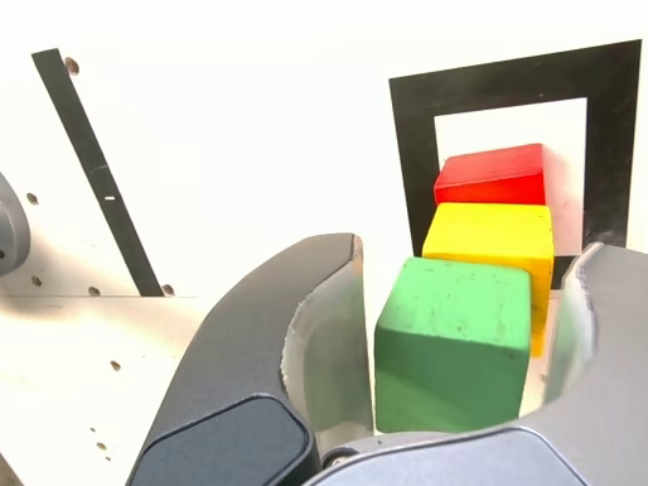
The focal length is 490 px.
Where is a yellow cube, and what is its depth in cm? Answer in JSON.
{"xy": [494, 234], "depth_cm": 16.4}
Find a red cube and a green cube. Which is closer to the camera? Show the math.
Red cube: pixel (501, 176), depth ~ 18.5 cm
Green cube: pixel (480, 366), depth ~ 12.1 cm
Depths: 12.1 < 18.5
Answer: green cube
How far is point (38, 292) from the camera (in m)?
0.361
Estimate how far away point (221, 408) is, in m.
0.073
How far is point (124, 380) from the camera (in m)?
0.384
